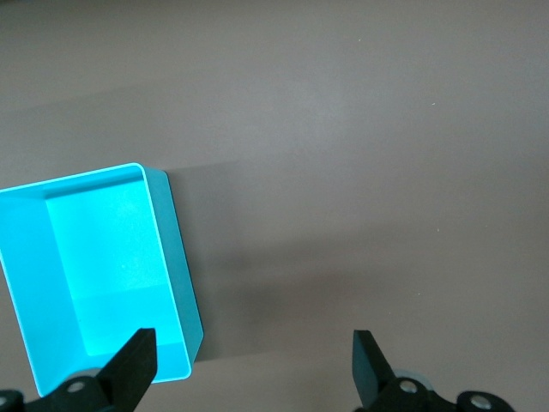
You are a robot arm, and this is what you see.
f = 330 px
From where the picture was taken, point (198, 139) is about 0.538 m away.
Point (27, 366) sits 0.605 m from the camera.
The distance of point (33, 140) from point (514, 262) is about 0.821 m.
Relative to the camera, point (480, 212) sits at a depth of 0.529 m.
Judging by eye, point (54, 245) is 0.562 m from the camera.
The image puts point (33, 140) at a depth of 0.553 m.
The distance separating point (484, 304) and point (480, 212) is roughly 0.155 m.
